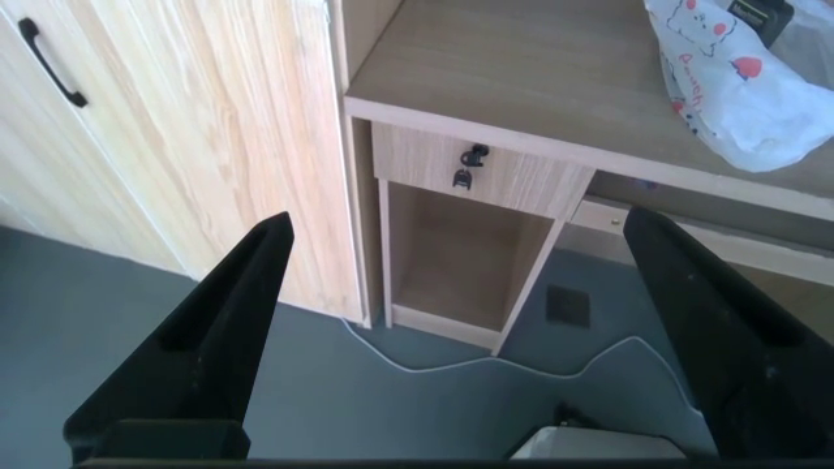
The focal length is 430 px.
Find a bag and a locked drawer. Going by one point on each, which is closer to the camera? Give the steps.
Bag: at (757, 110), depth ≈ 43.1 cm
Locked drawer: at (525, 183), depth ≈ 55.2 cm
Compare the depths: 43.1 < 55.2
Closer to the camera: bag
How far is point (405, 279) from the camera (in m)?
0.990
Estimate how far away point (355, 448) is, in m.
0.897
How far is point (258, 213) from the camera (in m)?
0.723
